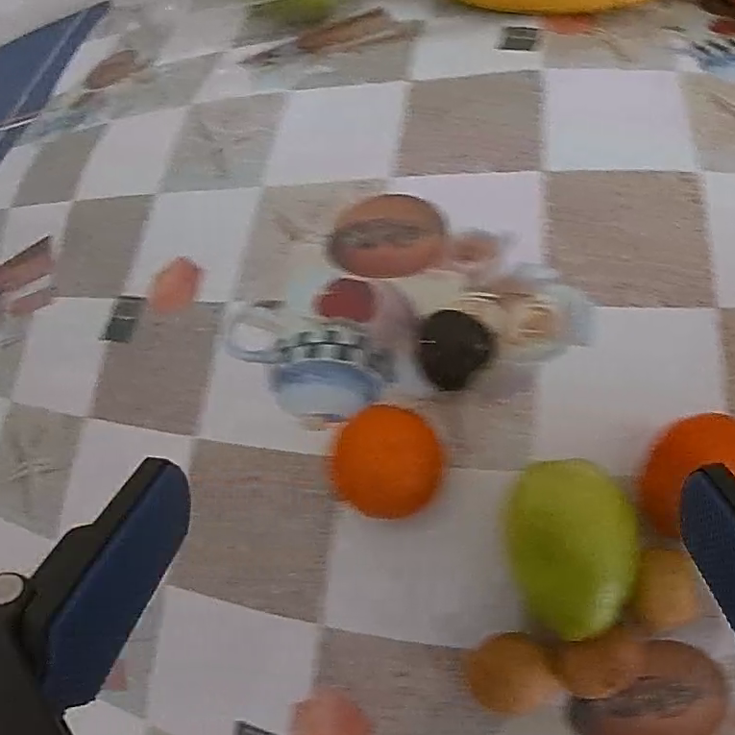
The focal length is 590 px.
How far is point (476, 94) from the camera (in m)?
0.268
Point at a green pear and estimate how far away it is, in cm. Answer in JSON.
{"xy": [574, 547], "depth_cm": 14.1}
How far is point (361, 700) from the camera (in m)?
0.160
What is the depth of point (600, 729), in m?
0.140
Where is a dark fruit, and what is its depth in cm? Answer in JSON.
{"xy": [455, 350], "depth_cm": 19.5}
